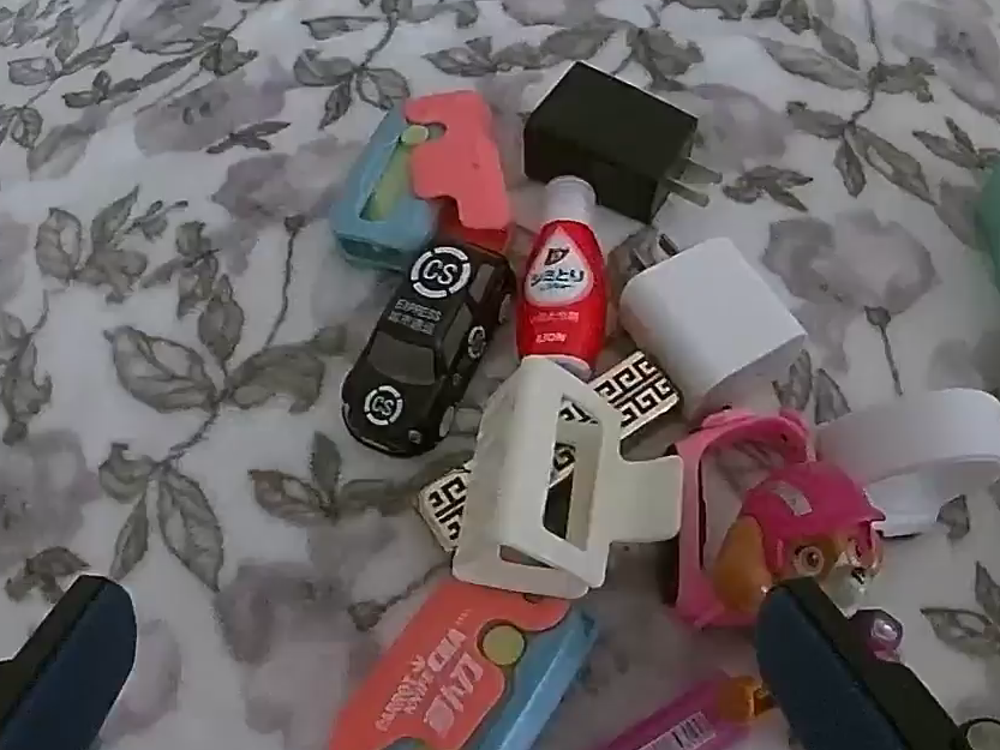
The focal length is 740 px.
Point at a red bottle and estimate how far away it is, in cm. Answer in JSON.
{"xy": [562, 283], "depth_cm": 21.3}
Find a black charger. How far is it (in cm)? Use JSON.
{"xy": [610, 139], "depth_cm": 22.9}
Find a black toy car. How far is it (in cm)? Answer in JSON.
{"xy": [424, 355], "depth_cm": 20.6}
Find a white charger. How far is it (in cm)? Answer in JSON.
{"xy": [712, 323], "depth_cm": 19.3}
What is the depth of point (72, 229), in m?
0.284
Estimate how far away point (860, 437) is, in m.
0.162
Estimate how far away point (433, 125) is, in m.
0.254
